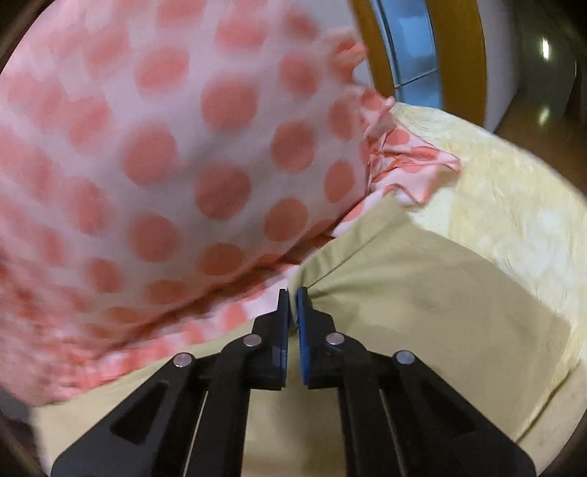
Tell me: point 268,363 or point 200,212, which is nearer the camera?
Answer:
point 268,363
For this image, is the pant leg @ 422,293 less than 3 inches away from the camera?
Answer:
nope
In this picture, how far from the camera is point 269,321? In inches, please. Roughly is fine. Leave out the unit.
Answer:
4
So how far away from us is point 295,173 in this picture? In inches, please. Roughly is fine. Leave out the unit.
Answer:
4
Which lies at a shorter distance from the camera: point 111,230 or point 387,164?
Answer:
point 111,230
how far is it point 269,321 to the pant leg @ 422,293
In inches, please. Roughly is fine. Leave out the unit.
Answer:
3
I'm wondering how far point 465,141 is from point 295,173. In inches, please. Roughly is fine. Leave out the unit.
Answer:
7
